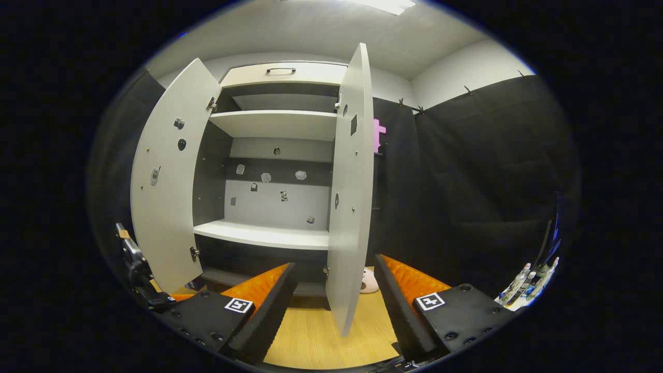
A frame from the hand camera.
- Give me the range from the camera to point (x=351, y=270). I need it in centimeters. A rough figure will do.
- 26 cm
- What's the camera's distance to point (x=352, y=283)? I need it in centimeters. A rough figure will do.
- 25 cm
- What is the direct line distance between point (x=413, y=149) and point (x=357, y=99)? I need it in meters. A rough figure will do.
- 1.02 m
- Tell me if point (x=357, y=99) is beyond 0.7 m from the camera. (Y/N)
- N
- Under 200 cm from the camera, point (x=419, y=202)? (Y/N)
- Y
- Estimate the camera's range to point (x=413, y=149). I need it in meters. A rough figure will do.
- 1.14 m
